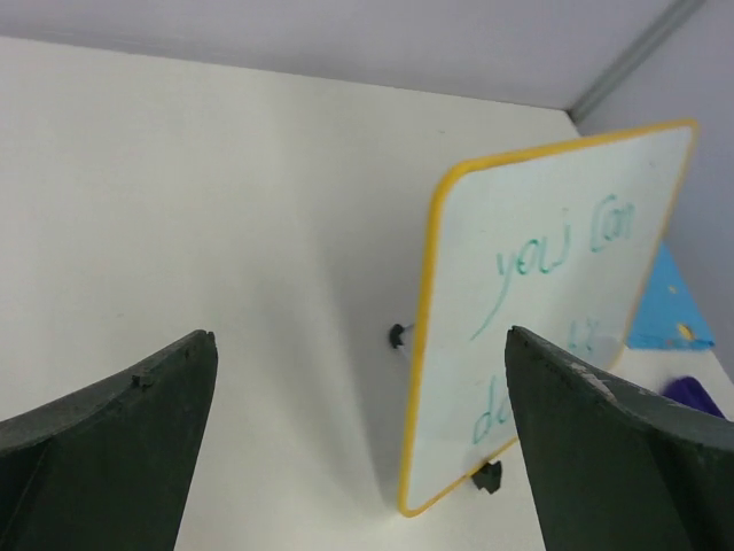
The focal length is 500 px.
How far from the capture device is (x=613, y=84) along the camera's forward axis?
2.850ft

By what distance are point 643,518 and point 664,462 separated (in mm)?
12

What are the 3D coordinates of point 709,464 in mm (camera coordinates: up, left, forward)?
(-23, -42, 61)

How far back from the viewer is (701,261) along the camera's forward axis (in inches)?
30.92

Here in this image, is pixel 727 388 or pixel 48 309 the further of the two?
pixel 727 388

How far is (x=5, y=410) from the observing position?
0.326 m

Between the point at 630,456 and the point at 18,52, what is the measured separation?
0.588 metres

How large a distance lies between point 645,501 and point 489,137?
2.376ft

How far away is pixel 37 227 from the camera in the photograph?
15.46 inches

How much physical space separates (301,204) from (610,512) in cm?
46.5

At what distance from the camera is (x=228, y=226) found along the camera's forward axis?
47.1 centimetres

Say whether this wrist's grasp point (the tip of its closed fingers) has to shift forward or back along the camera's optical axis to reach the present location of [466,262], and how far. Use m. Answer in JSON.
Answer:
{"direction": "forward", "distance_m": 0.143}

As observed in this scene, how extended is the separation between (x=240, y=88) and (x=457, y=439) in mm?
445

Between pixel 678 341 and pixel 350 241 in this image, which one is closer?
pixel 350 241

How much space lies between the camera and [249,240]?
1.550 feet

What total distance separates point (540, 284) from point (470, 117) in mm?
455

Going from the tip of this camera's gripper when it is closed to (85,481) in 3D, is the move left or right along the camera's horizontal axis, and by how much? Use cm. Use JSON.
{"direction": "left", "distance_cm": 4.3}

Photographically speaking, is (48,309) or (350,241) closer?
(48,309)

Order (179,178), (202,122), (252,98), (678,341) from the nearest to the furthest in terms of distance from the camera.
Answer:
(179,178) → (202,122) → (252,98) → (678,341)

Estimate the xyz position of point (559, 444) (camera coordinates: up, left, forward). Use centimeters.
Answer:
(-3.7, -4.2, 10.7)

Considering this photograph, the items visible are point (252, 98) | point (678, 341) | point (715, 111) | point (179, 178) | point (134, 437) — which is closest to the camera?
point (134, 437)

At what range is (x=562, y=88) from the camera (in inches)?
33.95

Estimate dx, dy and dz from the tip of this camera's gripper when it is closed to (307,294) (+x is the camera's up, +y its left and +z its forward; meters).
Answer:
(0.001, 0.054, 0.323)

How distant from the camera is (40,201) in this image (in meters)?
0.404

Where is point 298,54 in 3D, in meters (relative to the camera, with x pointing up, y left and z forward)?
(0.273, 0.085, 0.611)

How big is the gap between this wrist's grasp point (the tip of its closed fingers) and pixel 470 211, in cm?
15.2

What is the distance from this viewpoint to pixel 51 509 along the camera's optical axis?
0.070 meters
